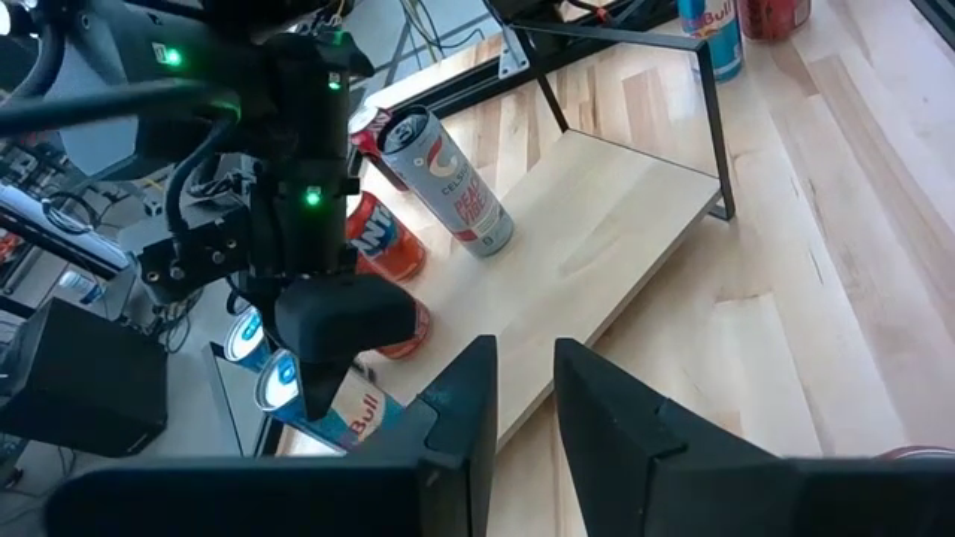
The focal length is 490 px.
Input: If you push the tall can at pixel (423,155) sideways from its right side, as seen from the camera, does it move away from the gripper or toward the gripper?
Output: away from the gripper
Input: Would you disagree or agree that, from the camera's view, the blue-tab can at pixel (366,410) is not on the gripper's left?
Output: disagree
Input: From the camera's view, to sweep the blue-tab can at pixel (366,410) away from the gripper, do you sweep to the right?
Output: no
